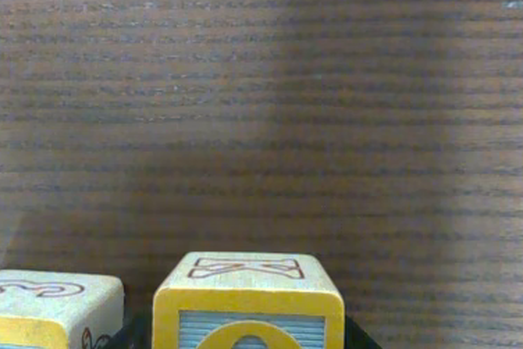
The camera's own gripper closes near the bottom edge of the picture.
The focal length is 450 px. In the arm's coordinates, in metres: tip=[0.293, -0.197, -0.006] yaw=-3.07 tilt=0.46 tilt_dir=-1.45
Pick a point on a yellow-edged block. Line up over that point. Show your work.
Yellow-edged block: at (249, 306)
Where the gripper would land: (231, 339)
Offset right in the image ~ 0.003 m
Offset up in the image ~ 0.014 m
Image right, in the arm's axes = (cos(yaw), sin(yaw)) = (cos(-3.07), sin(-3.07)) = (-0.997, -0.072)
Image up, in the arm's axes = (-sin(yaw), cos(yaw)) = (0.072, -0.997)
Move = offset right * image right + offset up * image up = 0.003 * (-0.997, -0.072) + 0.014 * (0.072, -0.997) = (-0.002, -0.014) m
Target = tip + move = (0.293, -0.197) + (-0.002, -0.014) = (0.291, -0.211) m
Distance to move = sqrt((-0.002)**2 + (-0.014)**2) = 0.014 m
Already lined up (within 0.02 m)? 0.014 < 0.02, so yes
